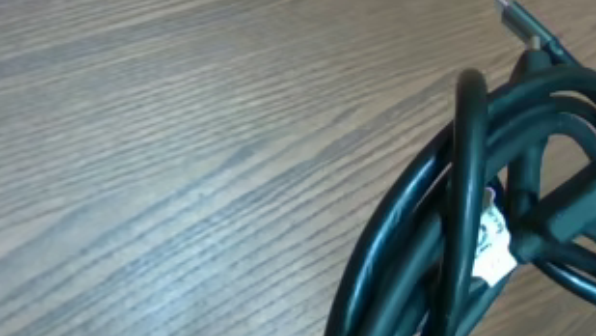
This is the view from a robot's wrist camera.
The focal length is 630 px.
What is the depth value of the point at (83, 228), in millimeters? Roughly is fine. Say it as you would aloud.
three hundred forty-eight millimetres
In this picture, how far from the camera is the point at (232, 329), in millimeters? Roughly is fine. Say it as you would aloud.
three hundred forty-eight millimetres
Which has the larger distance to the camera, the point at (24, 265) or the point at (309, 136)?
the point at (309, 136)
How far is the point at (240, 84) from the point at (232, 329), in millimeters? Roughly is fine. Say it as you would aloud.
one hundred fifty millimetres
